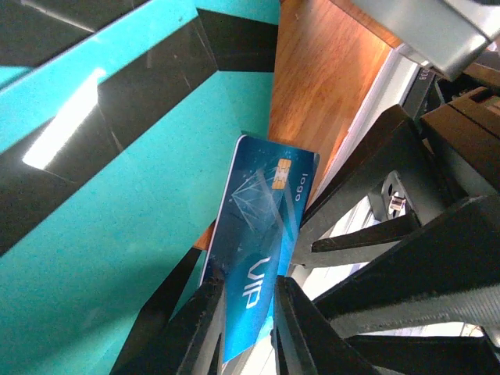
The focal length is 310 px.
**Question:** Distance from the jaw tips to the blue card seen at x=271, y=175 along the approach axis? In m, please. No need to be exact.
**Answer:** ~0.03 meters

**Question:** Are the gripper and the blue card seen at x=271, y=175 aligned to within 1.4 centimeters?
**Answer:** no

